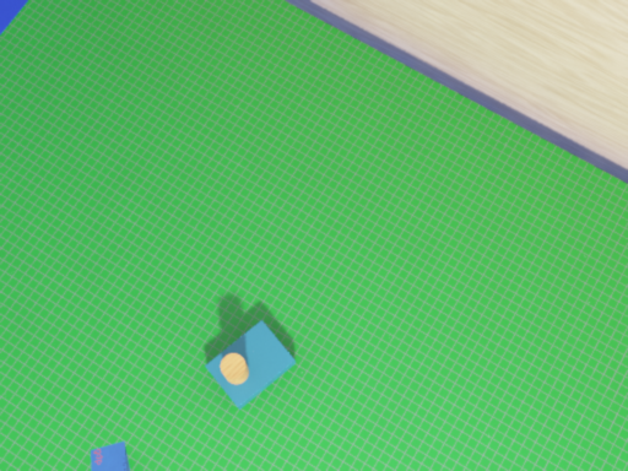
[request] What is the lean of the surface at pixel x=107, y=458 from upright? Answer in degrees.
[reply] 59
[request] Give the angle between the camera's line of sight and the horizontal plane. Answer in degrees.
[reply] 73
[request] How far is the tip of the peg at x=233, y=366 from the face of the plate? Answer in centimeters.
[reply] 5.0
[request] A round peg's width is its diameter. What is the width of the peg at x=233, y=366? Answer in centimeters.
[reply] 3.0
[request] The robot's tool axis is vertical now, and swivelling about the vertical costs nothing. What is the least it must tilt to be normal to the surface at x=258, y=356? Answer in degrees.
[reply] 0
